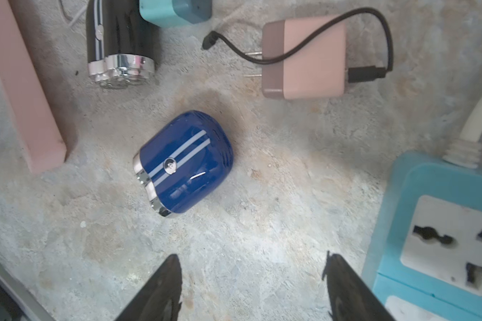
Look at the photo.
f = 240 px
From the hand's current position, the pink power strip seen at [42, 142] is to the left.
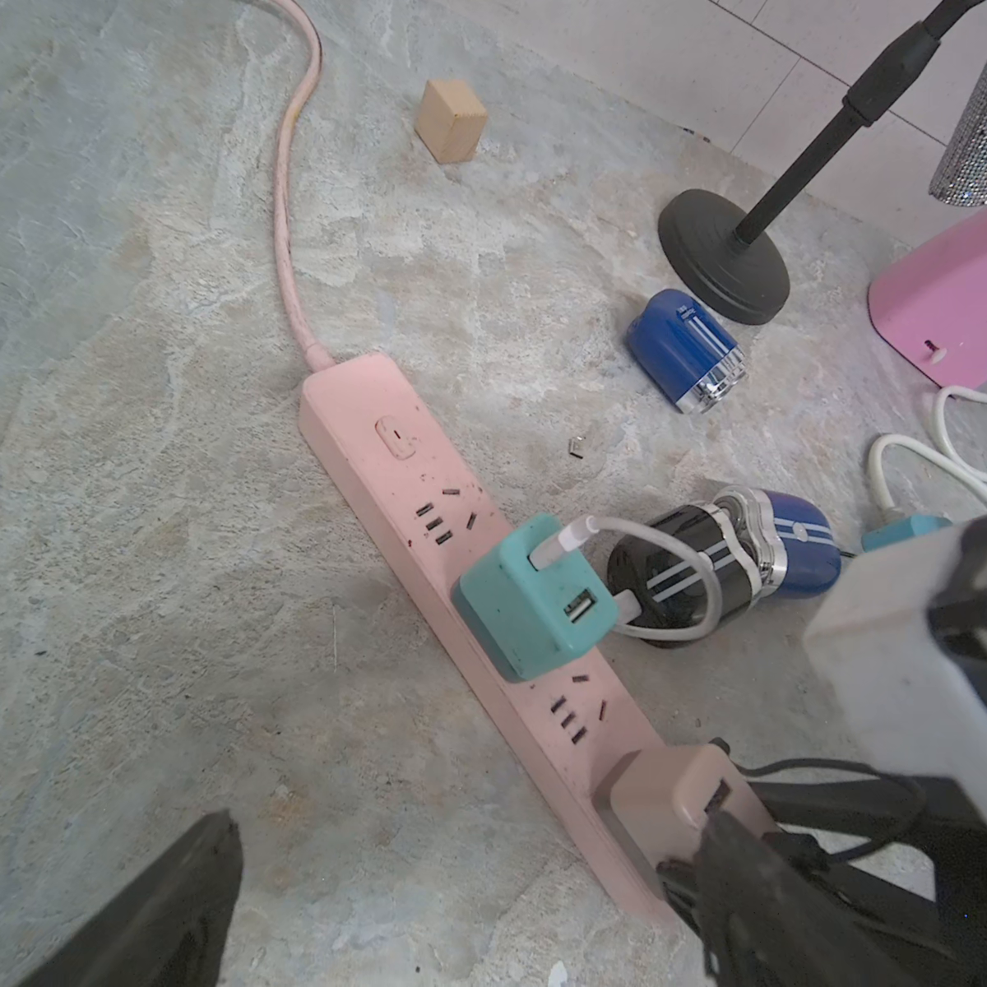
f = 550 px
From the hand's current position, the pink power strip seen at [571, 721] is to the right.
